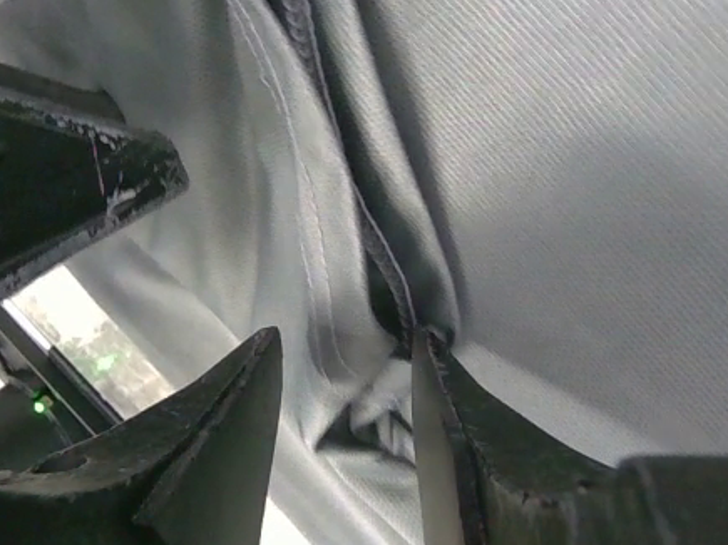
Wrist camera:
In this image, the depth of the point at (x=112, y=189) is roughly 5.3 inches.
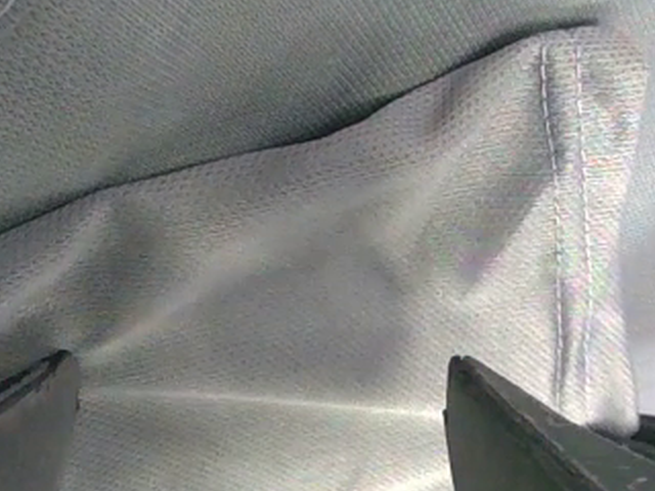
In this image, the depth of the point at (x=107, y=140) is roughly 4.5 inches.
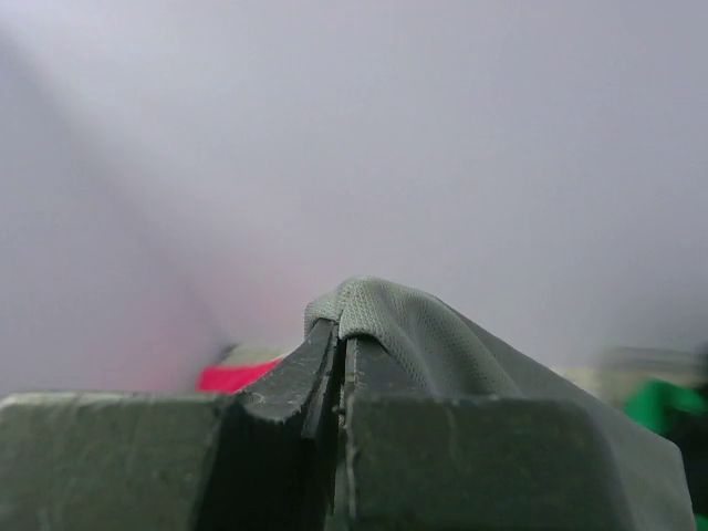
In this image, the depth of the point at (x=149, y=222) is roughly 37.7 inches.
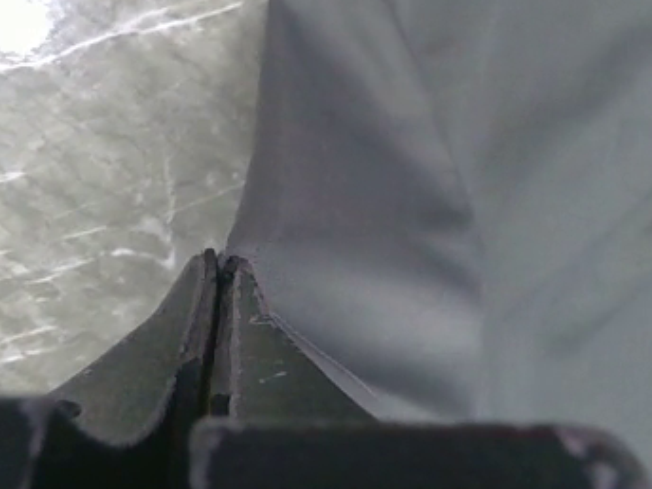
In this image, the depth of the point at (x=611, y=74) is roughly 10.6 inches.
